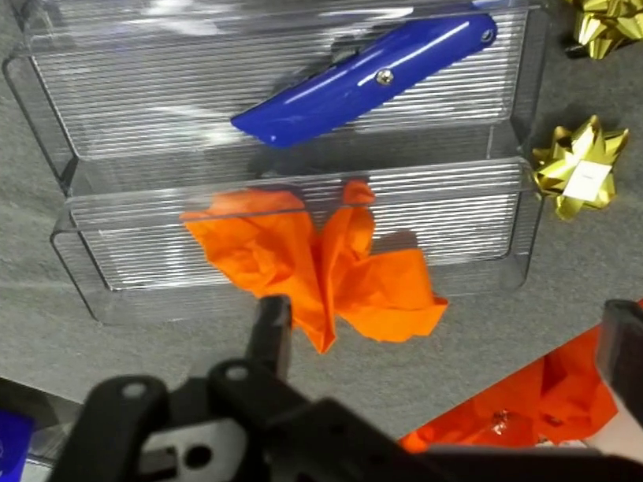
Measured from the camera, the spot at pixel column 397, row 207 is 32 cm away.
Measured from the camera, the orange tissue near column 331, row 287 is 30 cm away.
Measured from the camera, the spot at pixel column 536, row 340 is 53 cm away.
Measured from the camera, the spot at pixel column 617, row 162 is 39 cm away.
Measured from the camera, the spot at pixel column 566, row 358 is 135 cm away.
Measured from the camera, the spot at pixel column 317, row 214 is 31 cm away.
